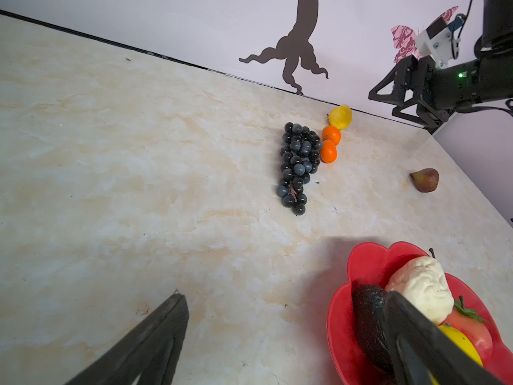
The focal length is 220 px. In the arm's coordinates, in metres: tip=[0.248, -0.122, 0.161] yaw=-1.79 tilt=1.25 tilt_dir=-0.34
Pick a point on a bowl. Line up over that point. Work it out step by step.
Bowl: at (338, 320)
Where the gripper would land: (227, 357)
Offset right in the image ≈ 0.102 m
Offset up in the image ≈ 0.028 m
Image right, in the arm's axes = (cos(yaw), sin(yaw)) = (cos(-1.79), sin(-1.79)) = (-0.217, -0.976)
Image up, in the arm's axes = (-sin(yaw), cos(yaw)) = (0.976, -0.217)
Move = offset right × image right + offset up × image up = 0.102 × (-0.217, -0.976) + 0.028 × (0.976, -0.217) = (0.005, -0.106) m
New position = tip + move = (0.248, -0.122) + (0.005, -0.106) = (0.253, -0.228) m
Length of the move = √(0.005² + (-0.106)²) = 0.106 m
Lined up already (within 0.02 m)? 0.106 ≥ 0.02, so no
